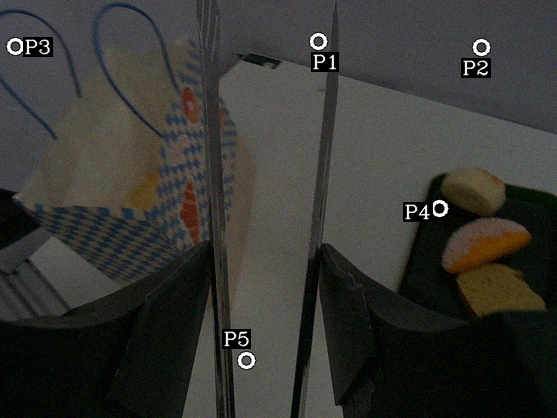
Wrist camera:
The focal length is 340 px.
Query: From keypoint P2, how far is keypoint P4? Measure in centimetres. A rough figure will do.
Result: Around 27 cm.
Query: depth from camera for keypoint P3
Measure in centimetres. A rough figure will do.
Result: Around 55 cm.
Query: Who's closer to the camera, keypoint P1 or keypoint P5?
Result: Keypoint P5.
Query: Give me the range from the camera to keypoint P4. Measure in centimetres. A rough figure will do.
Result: Around 53 cm.
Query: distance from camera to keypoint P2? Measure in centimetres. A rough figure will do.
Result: Around 54 cm.
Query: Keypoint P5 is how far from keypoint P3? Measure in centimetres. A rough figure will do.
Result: Around 62 cm.
